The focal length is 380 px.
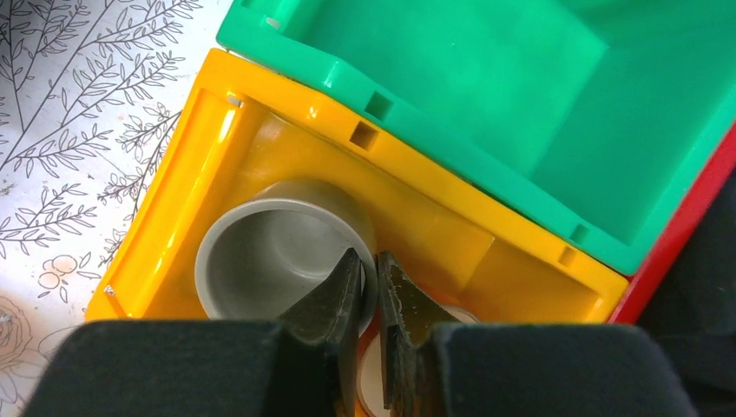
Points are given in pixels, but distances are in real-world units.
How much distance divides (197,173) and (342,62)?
0.067m

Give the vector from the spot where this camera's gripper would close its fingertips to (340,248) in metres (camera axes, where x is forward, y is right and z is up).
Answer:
(0.024, -0.013, 0.002)

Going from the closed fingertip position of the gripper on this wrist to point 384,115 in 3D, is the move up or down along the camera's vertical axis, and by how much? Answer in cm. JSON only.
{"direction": "up", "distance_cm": 4.7}

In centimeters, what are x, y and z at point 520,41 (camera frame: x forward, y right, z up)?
(19.2, 7.6, 8.8)

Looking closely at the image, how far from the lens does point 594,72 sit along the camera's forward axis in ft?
0.666

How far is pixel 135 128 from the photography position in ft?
0.538

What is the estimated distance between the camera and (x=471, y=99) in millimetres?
193

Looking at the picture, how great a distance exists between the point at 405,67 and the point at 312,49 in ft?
0.275

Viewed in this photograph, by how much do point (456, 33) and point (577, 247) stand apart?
116 mm

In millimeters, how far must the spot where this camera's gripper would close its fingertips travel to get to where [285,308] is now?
45

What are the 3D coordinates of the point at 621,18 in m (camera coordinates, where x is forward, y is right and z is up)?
(0.180, 0.121, 0.094)

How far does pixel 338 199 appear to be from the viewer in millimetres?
153

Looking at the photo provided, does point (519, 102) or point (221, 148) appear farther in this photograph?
point (519, 102)

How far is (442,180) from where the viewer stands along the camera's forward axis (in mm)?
117

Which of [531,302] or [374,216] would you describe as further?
[374,216]

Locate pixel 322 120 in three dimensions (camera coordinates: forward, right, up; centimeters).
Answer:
(10.5, -1.4, 2.6)

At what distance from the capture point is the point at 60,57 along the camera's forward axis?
152 mm

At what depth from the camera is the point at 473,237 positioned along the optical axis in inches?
8.36

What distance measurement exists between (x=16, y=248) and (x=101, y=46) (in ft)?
0.316

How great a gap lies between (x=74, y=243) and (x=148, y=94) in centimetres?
7.7

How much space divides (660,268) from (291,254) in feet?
0.511

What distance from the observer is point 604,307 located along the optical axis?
146 millimetres

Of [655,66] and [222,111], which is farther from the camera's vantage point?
[655,66]

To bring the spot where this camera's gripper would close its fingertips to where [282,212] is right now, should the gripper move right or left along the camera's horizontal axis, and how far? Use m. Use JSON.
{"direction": "left", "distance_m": 0.039}

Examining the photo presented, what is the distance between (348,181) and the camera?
0.188 m
